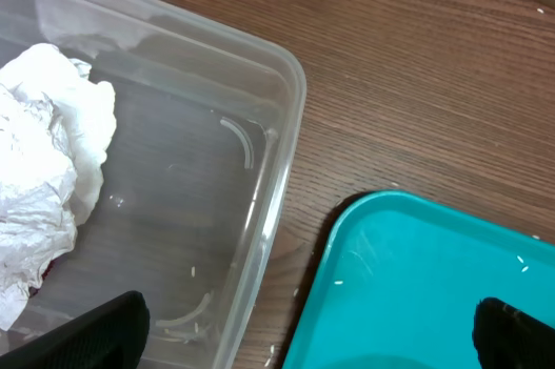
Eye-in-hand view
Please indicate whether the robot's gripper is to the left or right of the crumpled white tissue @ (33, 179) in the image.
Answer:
right
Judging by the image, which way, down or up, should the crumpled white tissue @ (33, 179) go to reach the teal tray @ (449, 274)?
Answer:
down
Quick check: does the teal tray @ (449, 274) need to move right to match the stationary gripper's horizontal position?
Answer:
nope
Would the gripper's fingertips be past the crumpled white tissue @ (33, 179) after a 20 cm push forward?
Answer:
yep
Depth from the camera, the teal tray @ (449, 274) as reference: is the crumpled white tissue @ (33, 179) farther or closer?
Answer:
closer
